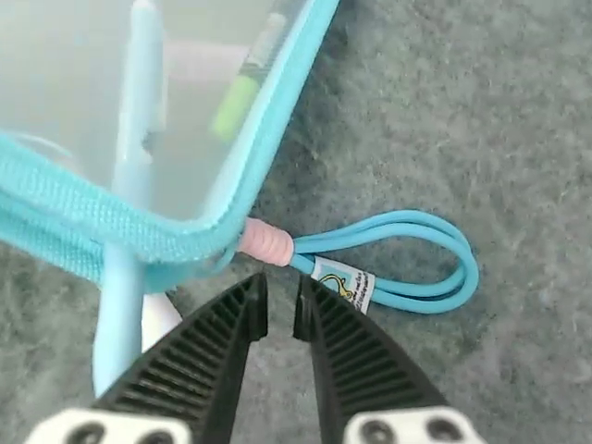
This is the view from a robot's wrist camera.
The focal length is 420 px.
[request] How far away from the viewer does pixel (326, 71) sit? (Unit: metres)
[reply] approximately 0.202 m
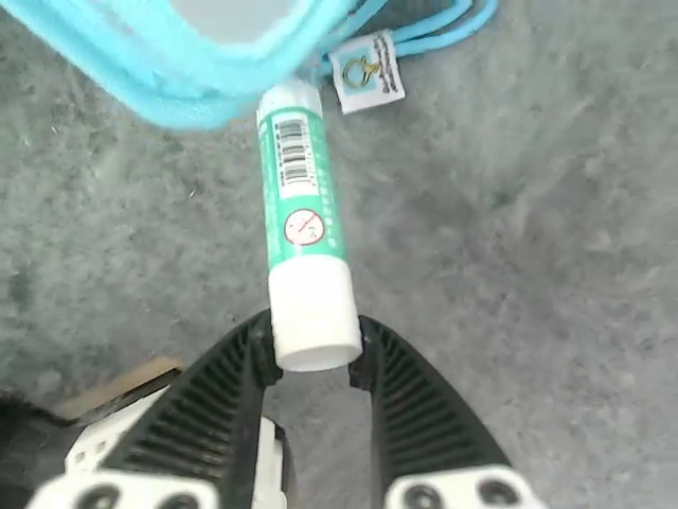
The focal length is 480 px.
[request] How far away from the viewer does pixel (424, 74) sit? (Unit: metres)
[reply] approximately 0.215 m
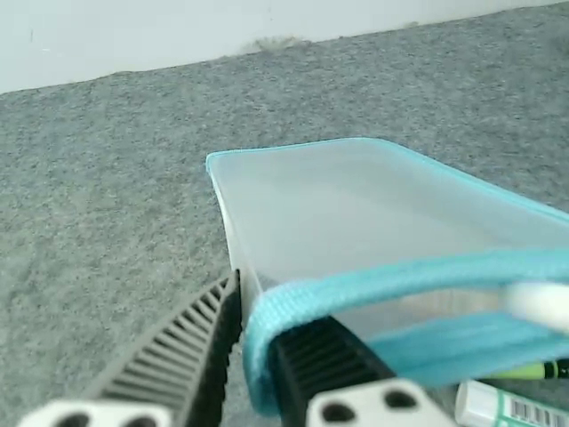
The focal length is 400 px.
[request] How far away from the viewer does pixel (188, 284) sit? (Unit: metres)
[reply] approximately 0.231 m
